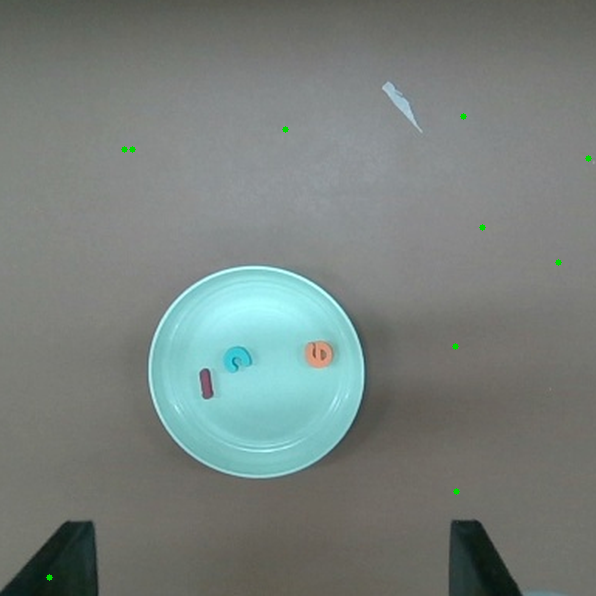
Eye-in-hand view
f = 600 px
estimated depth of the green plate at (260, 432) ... 576mm
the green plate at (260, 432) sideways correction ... left by 40mm
